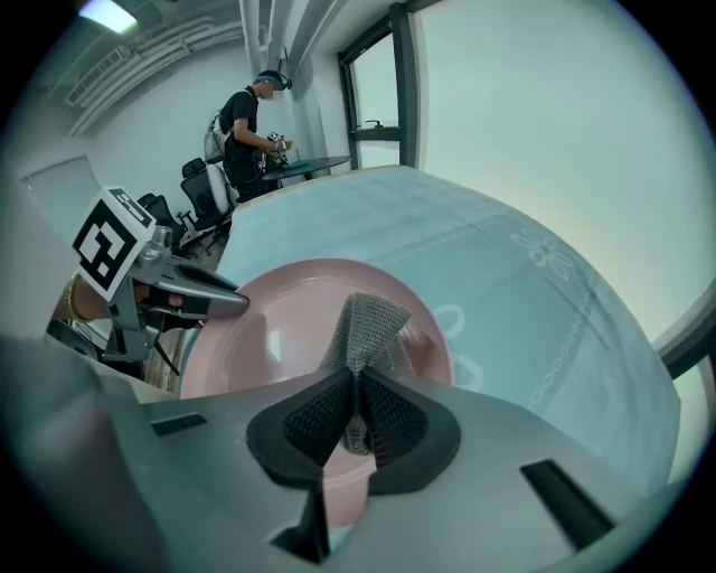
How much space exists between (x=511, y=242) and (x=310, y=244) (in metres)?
0.401

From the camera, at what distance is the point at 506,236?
0.278 metres

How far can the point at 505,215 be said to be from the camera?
34.1cm

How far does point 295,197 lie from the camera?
51.2 cm

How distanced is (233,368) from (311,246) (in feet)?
0.740

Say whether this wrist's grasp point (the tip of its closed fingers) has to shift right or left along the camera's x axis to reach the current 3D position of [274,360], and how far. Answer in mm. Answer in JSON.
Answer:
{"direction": "left", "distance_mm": 84}

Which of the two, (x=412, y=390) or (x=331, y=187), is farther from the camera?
(x=331, y=187)

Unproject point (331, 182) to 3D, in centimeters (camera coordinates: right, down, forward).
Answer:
(-9.7, -38.8, 58.5)

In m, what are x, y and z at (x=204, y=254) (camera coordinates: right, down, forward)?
(-2.203, -0.429, 1.922)

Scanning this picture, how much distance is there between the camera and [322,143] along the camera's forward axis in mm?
1600

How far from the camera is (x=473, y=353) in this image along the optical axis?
0.149m

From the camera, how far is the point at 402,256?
0.841 ft

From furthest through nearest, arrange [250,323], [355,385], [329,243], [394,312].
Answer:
[329,243] → [250,323] → [394,312] → [355,385]

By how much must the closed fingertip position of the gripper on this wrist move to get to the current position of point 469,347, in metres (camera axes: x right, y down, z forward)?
(0.126, 0.014, 0.047)

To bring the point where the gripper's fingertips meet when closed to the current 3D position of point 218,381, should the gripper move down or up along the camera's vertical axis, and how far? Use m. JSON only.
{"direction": "down", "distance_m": 0.050}

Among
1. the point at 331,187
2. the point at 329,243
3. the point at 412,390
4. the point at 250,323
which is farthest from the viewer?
the point at 331,187

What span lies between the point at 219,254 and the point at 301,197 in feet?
6.934

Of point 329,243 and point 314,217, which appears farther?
point 314,217

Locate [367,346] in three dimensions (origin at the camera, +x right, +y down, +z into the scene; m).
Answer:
(0.007, 0.042, 0.109)

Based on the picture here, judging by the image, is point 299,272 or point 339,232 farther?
point 339,232

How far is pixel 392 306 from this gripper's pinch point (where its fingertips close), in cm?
5.1

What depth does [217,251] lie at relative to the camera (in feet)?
6.283

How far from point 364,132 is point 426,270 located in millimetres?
1889

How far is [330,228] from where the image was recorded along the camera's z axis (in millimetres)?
334

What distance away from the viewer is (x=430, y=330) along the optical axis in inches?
5.79

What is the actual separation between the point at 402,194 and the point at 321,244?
0.305 metres

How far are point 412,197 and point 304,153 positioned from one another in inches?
103.50
